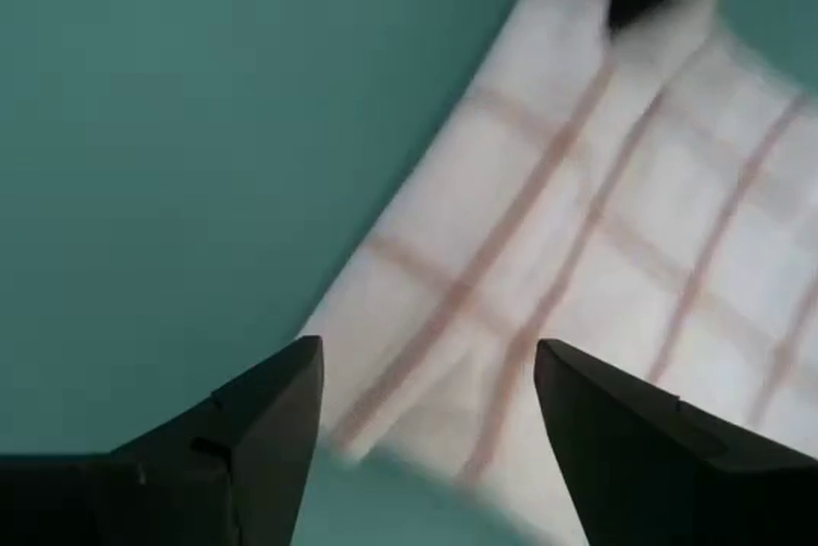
The approach depth from the fingertips to the cloth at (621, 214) is about 0.126m.
From the end effector fingertips to the strip at (349, 429) it is 0.083m.
Horizontally, the cloth is offset from the gripper to the right.
